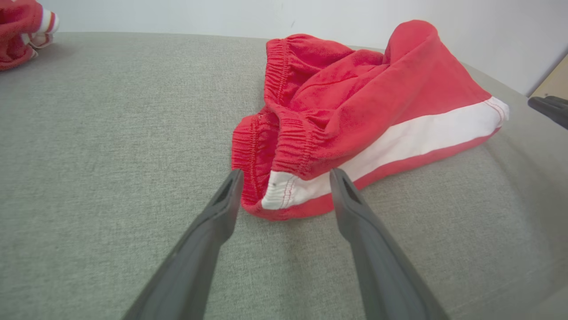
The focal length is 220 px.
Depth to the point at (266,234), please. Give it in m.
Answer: roughly 0.140 metres
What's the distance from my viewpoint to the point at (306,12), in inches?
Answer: roughly 21.5 inches
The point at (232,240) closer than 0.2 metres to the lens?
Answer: yep
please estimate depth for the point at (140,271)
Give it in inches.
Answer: roughly 4.7 inches
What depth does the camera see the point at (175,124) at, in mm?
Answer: roughly 183 millimetres
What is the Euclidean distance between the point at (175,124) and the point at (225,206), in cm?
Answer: roughly 13.3 centimetres
